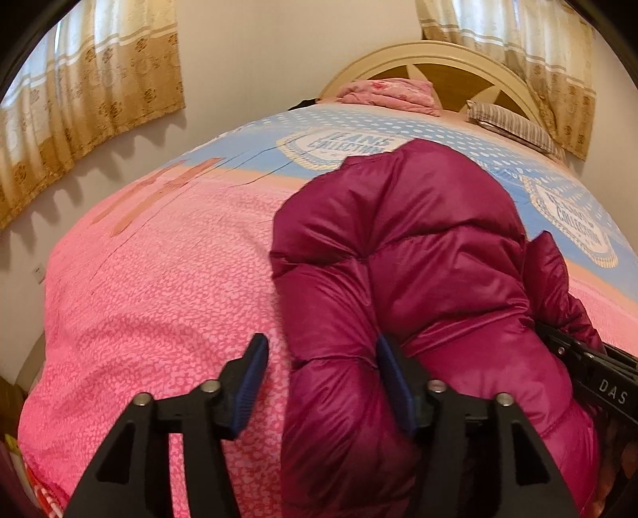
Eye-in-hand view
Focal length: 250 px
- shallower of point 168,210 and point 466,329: Point 466,329
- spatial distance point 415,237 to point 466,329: 54 millimeters
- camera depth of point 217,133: 1451 millimeters
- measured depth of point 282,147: 487 millimeters
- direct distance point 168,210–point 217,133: 1553 millimeters
